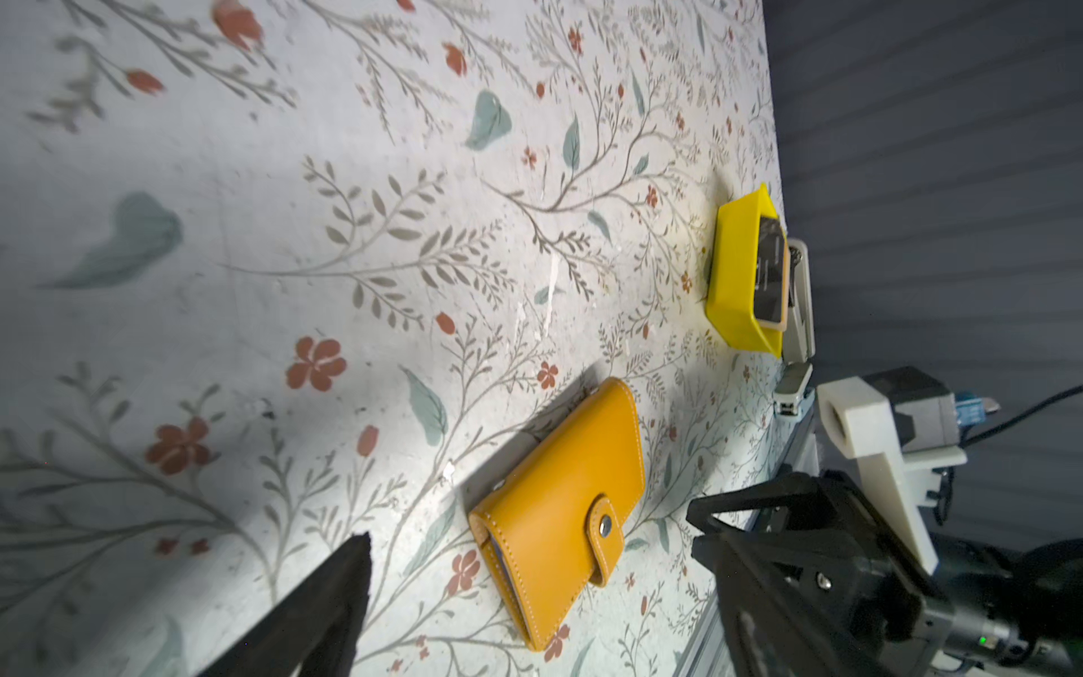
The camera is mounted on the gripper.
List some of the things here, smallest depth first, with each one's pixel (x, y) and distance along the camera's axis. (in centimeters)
- yellow leather wallet: [554, 526]; 16.5 cm
- yellow plastic box: [729, 303]; 32.2 cm

